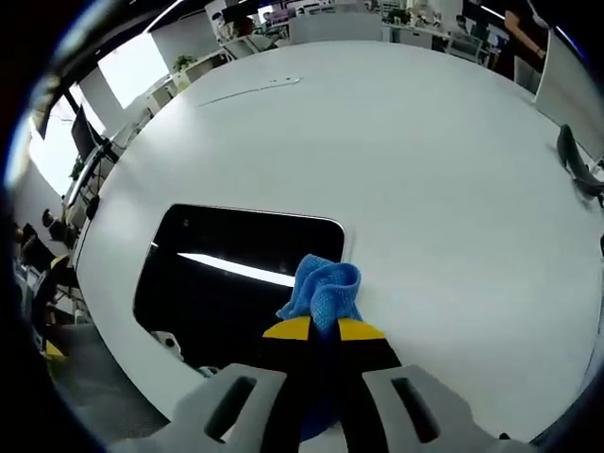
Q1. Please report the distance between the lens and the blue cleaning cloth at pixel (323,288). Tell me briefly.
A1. 0.105 metres.

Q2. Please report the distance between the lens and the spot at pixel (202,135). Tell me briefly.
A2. 0.300 metres.

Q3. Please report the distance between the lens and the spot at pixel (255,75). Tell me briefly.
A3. 0.442 metres.

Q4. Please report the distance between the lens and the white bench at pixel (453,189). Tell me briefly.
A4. 0.160 metres.

